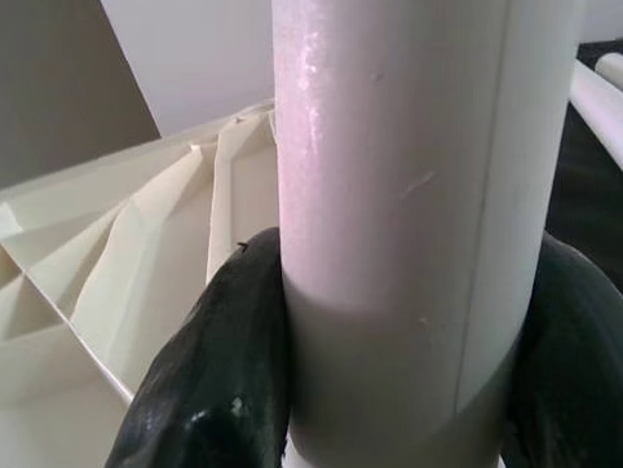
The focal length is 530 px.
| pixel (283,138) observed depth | 6.6 centimetres |
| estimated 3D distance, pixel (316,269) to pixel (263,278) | 1.1 centimetres |
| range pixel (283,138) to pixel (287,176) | 0.5 centimetres |
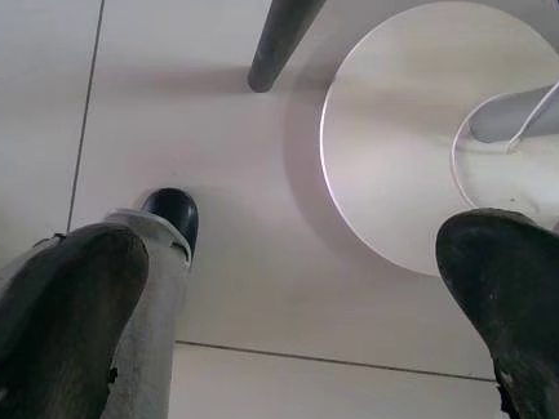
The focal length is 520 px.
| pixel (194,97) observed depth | 61.9 centimetres |
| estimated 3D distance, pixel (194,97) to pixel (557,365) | 58.6 centimetres |
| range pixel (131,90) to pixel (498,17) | 44.5 centimetres |
